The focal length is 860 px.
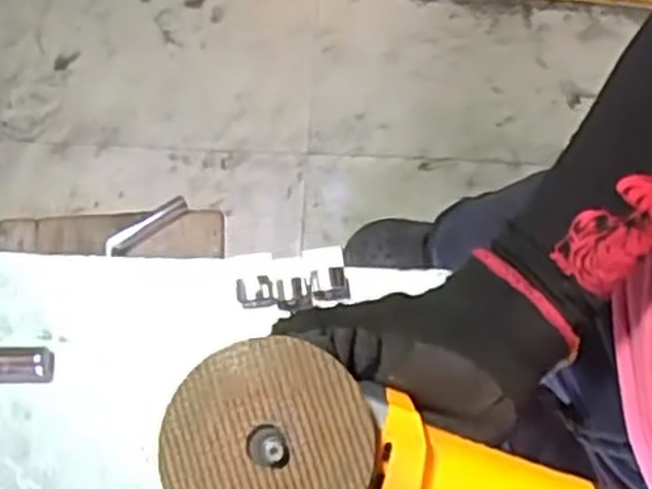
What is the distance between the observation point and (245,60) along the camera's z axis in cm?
159.8

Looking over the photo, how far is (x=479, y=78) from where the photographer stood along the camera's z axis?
5.015ft

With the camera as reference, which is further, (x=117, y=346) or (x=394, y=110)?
(x=394, y=110)

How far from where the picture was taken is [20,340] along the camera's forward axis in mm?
561

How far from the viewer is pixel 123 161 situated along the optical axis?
4.933 ft

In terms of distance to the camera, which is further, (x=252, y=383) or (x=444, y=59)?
(x=444, y=59)

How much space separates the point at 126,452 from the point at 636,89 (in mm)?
367

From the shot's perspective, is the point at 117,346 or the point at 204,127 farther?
the point at 204,127

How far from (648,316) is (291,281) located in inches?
8.35

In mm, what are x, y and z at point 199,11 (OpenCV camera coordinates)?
(-240, -444, 1609)

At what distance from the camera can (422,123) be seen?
151.9 cm

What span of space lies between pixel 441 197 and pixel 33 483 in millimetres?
1069

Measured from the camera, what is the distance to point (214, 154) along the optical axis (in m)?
1.539

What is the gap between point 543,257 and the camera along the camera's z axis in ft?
1.350

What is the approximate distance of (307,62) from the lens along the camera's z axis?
5.258 feet

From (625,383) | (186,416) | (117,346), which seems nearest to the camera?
(186,416)

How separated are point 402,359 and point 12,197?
52.23 inches

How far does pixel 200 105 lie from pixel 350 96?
0.280 metres

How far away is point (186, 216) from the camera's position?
1.010 metres

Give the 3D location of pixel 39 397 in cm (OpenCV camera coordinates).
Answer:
(-17.8, 9.4, 55.7)

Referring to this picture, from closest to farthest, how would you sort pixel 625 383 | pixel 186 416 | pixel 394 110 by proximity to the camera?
pixel 186 416, pixel 625 383, pixel 394 110

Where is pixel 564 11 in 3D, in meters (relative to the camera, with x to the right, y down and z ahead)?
(0.449, -0.438, 1.562)

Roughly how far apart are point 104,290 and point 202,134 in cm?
104.1
